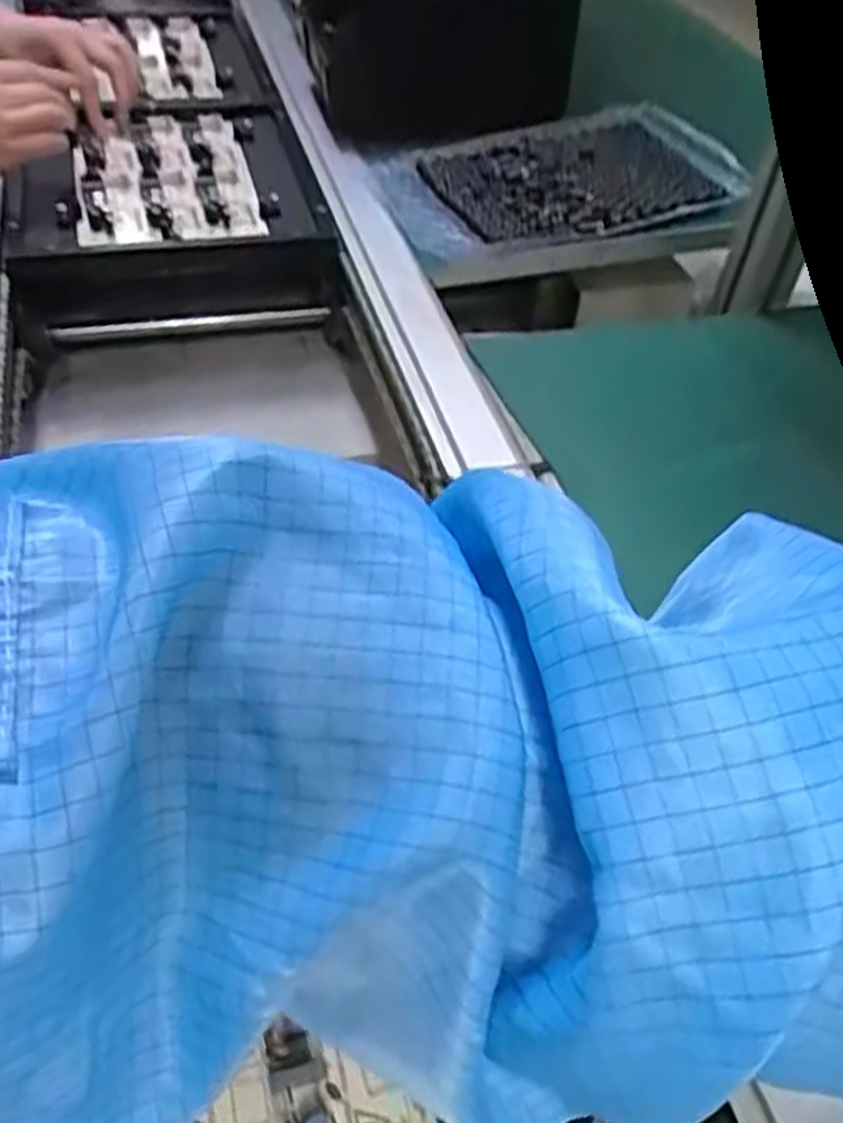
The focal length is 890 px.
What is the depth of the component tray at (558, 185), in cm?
76.5
